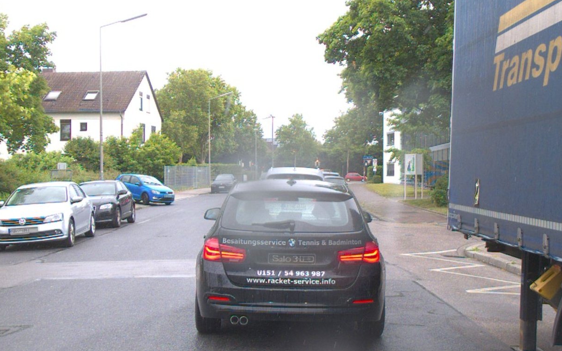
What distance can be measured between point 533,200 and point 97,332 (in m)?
4.12

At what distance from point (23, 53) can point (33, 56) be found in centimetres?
69

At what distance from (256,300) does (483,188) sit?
89.4 inches

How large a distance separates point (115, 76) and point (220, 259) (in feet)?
209

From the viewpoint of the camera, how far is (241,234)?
6309mm

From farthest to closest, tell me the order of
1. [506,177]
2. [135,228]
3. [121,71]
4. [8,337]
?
[121,71]
[135,228]
[8,337]
[506,177]

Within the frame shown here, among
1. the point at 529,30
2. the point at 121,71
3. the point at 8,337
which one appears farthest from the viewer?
the point at 121,71

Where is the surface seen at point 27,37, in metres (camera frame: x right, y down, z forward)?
(-10.75, -5.58, 31.54)

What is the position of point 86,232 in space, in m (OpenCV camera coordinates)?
(-4.81, 1.33, 18.43)

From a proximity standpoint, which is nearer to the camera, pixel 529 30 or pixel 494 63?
pixel 529 30

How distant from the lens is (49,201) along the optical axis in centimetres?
1899

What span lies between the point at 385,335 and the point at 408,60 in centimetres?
2756

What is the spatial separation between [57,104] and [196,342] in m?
60.4

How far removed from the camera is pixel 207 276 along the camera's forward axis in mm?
6255

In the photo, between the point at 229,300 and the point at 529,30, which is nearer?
the point at 529,30

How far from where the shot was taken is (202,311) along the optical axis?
6458mm

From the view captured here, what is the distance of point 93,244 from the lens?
54.9ft

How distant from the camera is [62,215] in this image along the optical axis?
631 inches

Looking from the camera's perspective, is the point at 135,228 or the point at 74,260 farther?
the point at 135,228

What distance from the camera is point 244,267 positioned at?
6.22m

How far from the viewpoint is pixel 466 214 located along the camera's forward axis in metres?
7.38

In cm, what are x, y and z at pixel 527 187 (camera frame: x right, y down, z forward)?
(187, 9, 577)

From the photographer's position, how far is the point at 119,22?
37157mm
